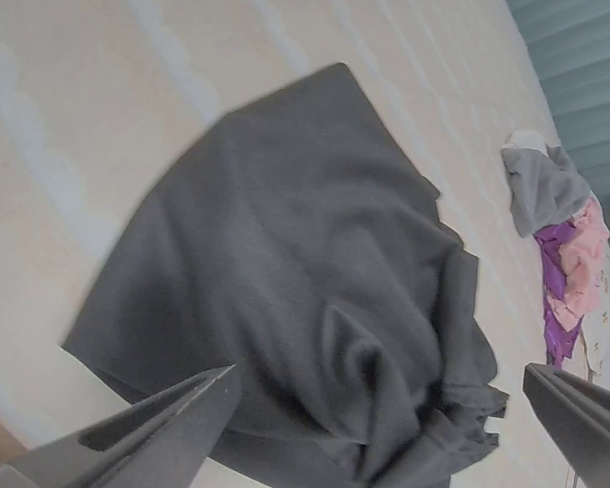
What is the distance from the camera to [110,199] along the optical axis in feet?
0.388

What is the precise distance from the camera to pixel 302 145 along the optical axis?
159 millimetres

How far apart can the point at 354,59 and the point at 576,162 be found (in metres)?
1.694

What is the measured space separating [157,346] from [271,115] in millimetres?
116

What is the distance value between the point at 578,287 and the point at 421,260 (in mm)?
467

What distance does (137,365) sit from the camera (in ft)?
0.358

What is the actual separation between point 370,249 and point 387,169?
0.187ft

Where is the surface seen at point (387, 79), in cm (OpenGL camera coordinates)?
(6.5, 14.0, -23.4)

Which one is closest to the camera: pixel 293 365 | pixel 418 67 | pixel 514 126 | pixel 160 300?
pixel 160 300

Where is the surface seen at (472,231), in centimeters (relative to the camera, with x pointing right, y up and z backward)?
(17.4, 1.2, -29.2)

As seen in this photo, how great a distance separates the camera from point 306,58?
7.29 inches

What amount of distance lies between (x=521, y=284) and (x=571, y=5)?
139.5cm

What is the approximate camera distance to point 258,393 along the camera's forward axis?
131 millimetres

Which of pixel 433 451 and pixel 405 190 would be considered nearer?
pixel 433 451

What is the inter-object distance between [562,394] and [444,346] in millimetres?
152

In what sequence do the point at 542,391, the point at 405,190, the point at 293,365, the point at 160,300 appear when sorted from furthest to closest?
1. the point at 405,190
2. the point at 293,365
3. the point at 160,300
4. the point at 542,391

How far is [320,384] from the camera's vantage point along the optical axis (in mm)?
144

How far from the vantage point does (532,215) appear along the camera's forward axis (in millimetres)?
369

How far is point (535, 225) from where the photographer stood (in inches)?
14.58

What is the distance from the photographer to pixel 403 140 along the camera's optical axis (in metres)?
0.237

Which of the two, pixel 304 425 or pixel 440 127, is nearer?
pixel 304 425

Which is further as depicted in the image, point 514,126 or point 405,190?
point 514,126

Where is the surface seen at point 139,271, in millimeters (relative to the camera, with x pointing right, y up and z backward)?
(-62, -11, -113)
